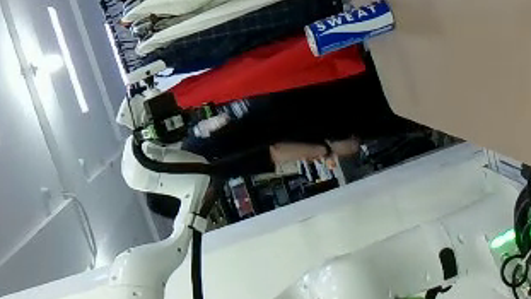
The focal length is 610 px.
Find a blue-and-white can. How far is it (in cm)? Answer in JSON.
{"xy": [369, 21], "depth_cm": 91.4}
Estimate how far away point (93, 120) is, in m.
6.112
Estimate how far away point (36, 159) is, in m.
4.223
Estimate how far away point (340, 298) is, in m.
0.921
